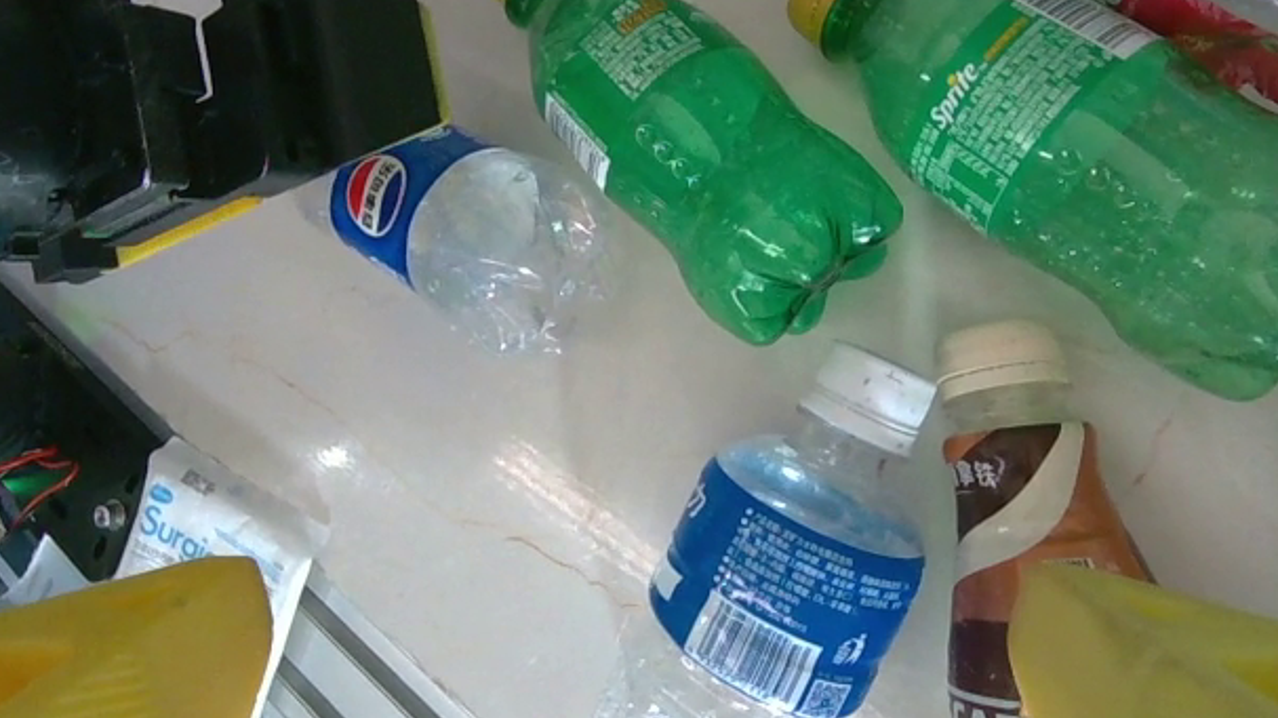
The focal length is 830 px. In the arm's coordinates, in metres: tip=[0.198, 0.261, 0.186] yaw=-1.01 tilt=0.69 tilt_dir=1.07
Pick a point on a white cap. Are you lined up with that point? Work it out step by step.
White cap: at (872, 399)
Where the gripper would land, going straight down: (824, 493)
Offset right in the picture: about 0.012 m
Offset up in the picture: about 0.024 m
Picture right, in the arm's axes = (cos(yaw), sin(yaw)) = (cos(-1.01), sin(-1.01)) = (0.532, -0.847)
Picture up, in the arm's axes = (-sin(yaw), cos(yaw)) = (0.847, 0.532)
Move = offset right * picture right + offset up * picture up = 0.012 * (0.532, -0.847) + 0.024 * (0.847, 0.532) = (0.027, 0.003) m
New position = tip + move = (0.198, 0.261) + (0.027, 0.003) = (0.225, 0.264) m
Distance to move = sqrt(0.027^2 + 0.003^2) = 0.027 m
Lined up (within 0.02 m)? 0.027 >= 0.02, so no
